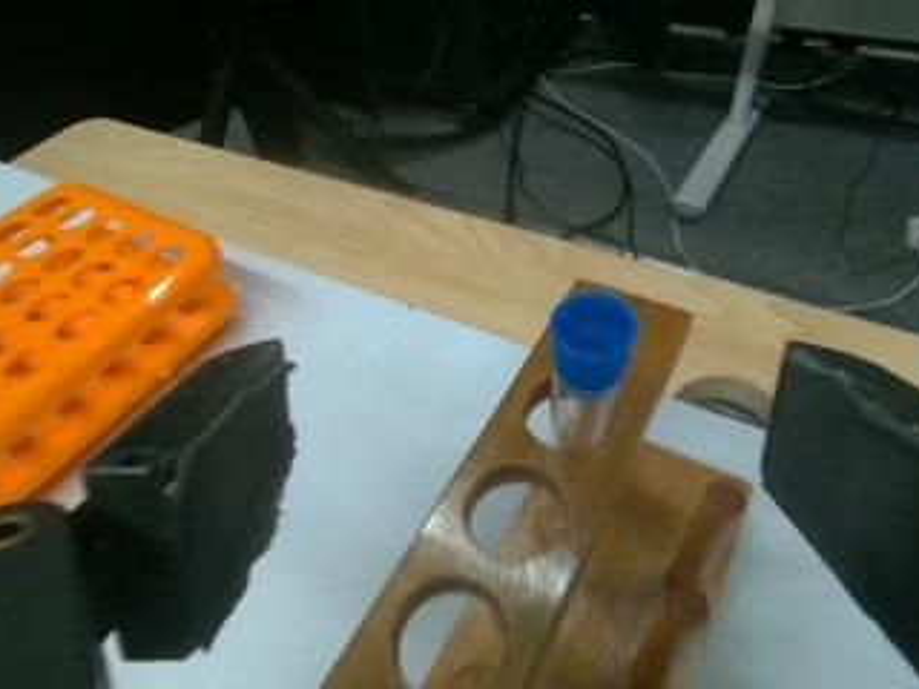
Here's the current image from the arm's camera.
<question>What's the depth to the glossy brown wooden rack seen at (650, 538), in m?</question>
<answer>0.202 m.</answer>
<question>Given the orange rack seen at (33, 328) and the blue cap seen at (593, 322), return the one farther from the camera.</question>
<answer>The orange rack.</answer>
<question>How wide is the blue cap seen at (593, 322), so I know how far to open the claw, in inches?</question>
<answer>0.6 in.</answer>
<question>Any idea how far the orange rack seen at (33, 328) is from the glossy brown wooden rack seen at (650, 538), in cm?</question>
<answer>24.9 cm.</answer>
